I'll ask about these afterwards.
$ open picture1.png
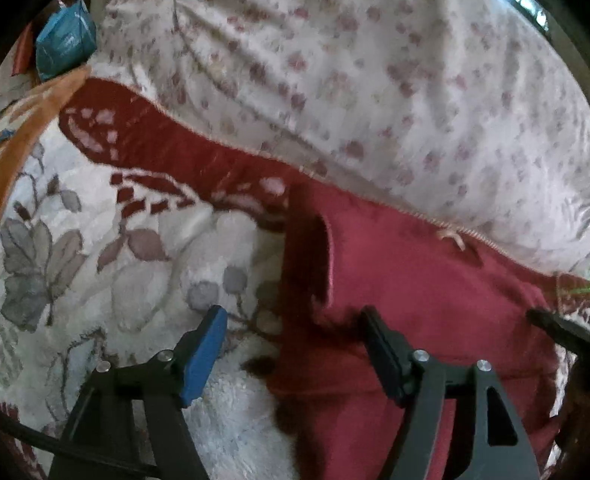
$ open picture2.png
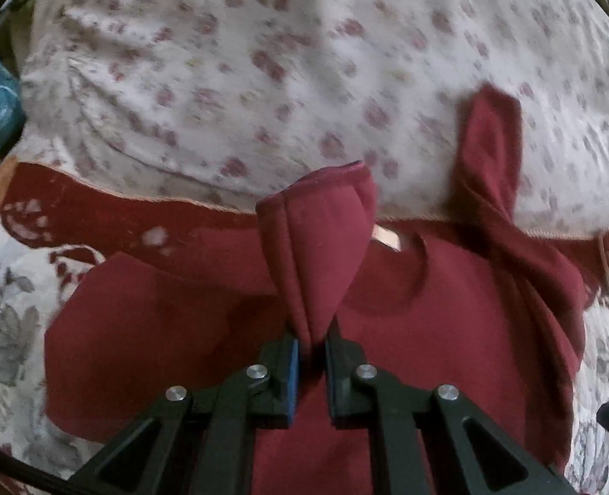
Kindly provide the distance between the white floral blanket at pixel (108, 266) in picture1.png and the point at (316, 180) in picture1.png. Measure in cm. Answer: It comes to 26.5 cm.
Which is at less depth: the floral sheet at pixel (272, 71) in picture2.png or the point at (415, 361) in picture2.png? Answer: The point at (415, 361) in picture2.png, by the look of it.
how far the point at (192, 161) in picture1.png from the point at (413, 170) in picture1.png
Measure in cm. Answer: Around 28.9 cm.
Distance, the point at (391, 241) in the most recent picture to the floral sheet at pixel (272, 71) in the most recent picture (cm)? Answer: It's about 22.6 cm.
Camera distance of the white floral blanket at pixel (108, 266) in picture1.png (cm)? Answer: Roughly 14.7 cm from the viewpoint.
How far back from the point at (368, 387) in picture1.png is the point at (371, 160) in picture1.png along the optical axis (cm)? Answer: Looks like 18.3 cm.
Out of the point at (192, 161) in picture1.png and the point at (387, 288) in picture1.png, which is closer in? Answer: The point at (387, 288) in picture1.png, I think.
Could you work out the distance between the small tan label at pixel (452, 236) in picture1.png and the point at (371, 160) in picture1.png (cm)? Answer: It comes to 14.6 cm.
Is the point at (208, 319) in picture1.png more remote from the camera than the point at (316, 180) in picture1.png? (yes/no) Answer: no
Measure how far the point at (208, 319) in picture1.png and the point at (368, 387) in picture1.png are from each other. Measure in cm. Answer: Looks like 8.7 cm.
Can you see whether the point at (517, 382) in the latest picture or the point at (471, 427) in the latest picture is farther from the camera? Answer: That's the point at (517, 382) in the latest picture.
